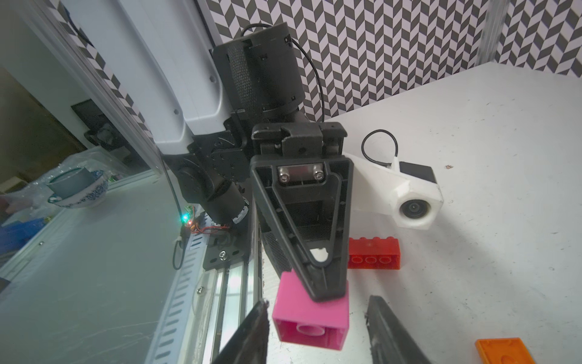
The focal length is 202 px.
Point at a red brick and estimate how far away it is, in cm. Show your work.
Pixel: (372, 254)
Opposite edges: (373, 268), (374, 237)
Apparent size = √((374 − 373)² + (268 − 237)²) = 31 px
Actual size ≈ 3.5 cm
Distance from the camera = focal length × actual size / apparent size = 202 × 3.5 / 31 = 22.8 cm
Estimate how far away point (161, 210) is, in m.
0.429
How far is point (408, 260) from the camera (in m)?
0.234
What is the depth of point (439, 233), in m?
0.249
